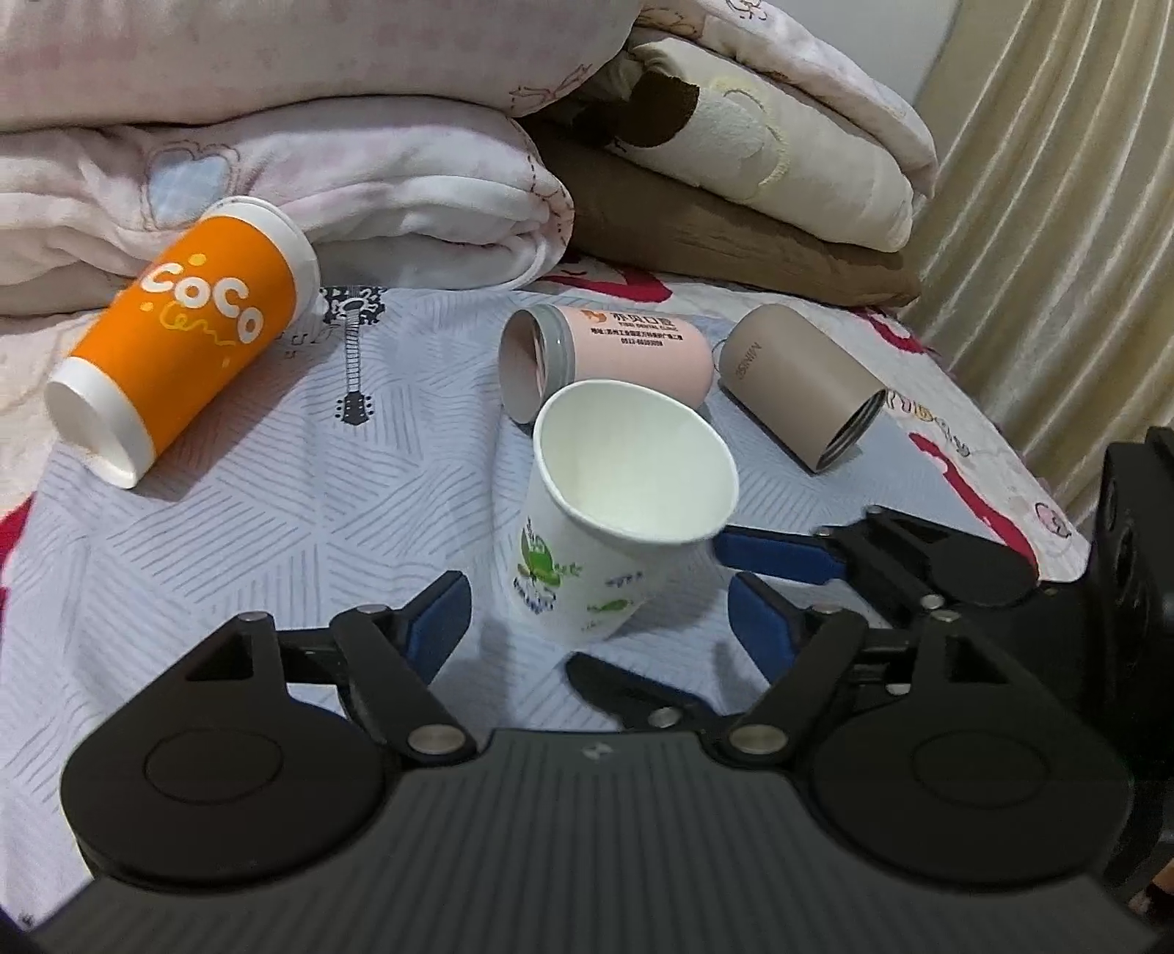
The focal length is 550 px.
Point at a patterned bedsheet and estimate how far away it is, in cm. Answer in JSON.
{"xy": [294, 514], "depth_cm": 19.7}
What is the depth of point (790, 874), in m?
0.038
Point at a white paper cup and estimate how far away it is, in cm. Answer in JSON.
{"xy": [588, 544], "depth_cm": 15.0}
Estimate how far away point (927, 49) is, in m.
0.908
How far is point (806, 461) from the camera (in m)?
0.336
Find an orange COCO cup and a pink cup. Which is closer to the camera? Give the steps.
Orange COCO cup: pixel (184, 346), depth ≈ 17.0 cm
Pink cup: pixel (610, 360), depth ≈ 26.1 cm
Depths: 17.0 < 26.1
Closer: orange COCO cup
